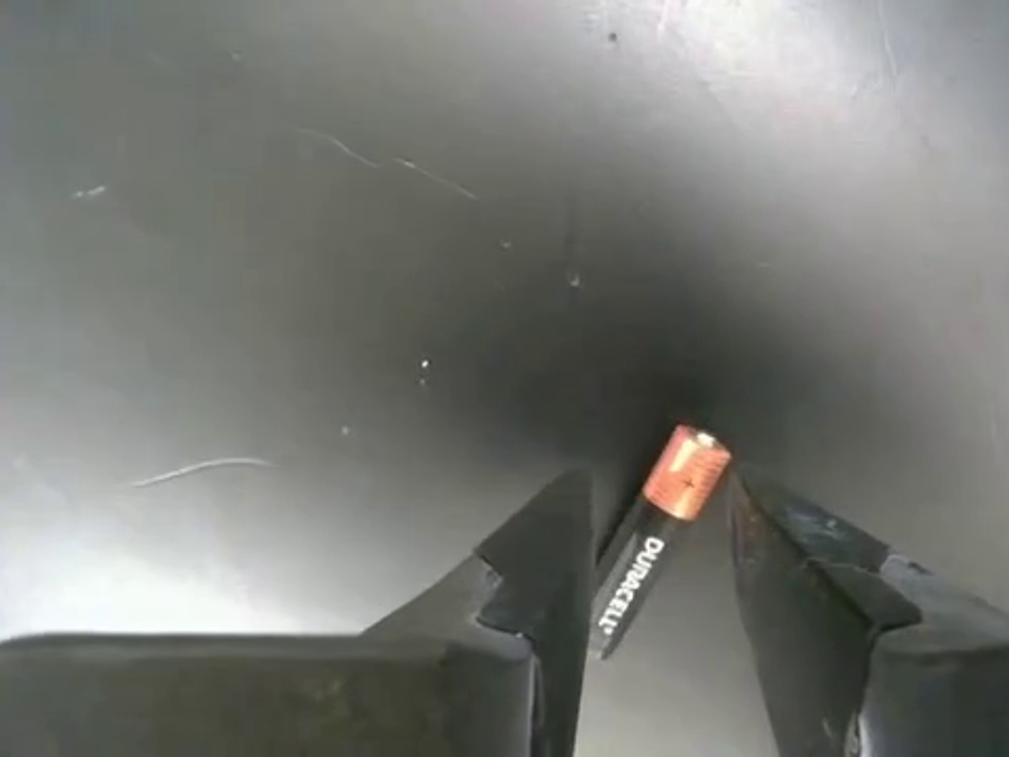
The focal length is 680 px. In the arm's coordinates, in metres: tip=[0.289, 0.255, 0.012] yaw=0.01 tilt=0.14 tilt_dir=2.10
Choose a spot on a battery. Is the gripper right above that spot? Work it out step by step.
Battery: pixel (692, 463)
Going straight down, the gripper lands at: (657, 466)
Offset right in the picture ~ 0.006 m
Offset up in the picture ~ 0.001 m
Picture right, in the arm's axes = (cos(yaw), sin(yaw)) = (cos(0.01), sin(0.01)) = (1.000, 0.010)
Picture up, in the arm's axes = (-sin(yaw), cos(yaw)) = (-0.010, 1.000)
Move = offset right * picture right + offset up * picture up = 0.006 * (1.000, 0.010) + 0.001 * (-0.010, 1.000) = (0.006, 0.001) m
New position = tip + move = (0.289, 0.255) + (0.006, 0.001) = (0.295, 0.256) m
Distance to move = sqrt(0.006**2 + 0.001**2) = 0.006 m
Lined up (within 0.02 m)? 0.006 < 0.02, so yes
